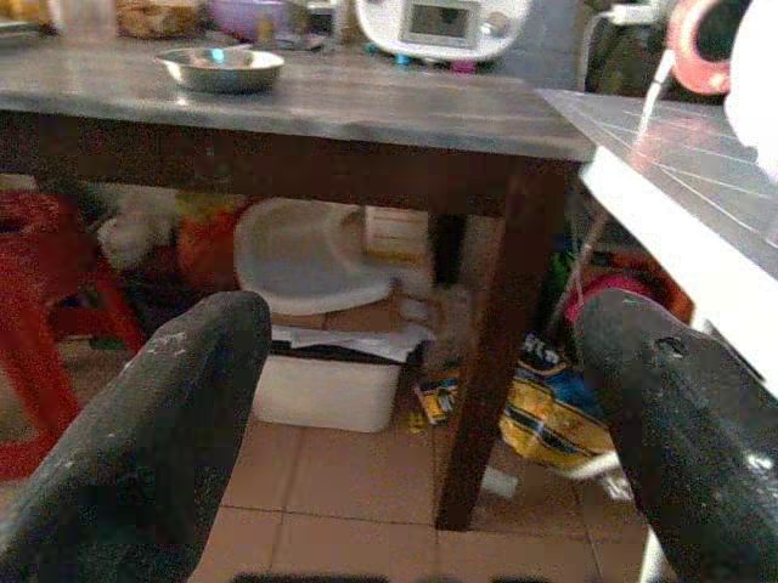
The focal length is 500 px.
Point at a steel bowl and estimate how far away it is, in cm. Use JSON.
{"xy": [236, 69], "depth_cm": 48.8}
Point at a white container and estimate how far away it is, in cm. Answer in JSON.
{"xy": [300, 391], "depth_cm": 91.5}
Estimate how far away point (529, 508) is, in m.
0.893
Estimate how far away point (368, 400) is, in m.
0.920
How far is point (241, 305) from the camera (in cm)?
8.8
